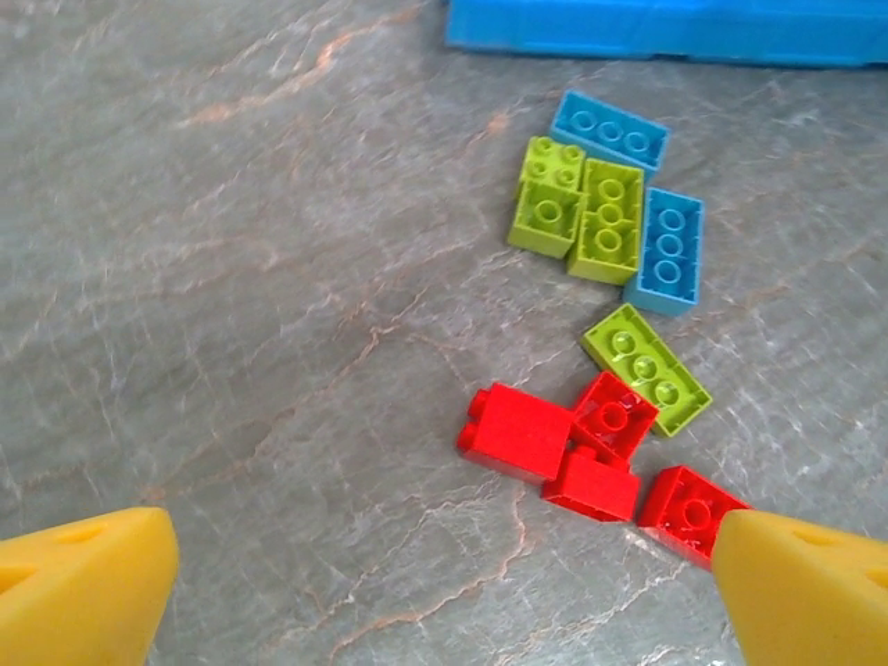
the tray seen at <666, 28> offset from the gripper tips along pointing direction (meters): 0.293
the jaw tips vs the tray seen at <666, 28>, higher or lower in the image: lower
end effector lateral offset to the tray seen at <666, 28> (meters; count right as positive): 0.128
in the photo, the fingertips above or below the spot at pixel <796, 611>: above
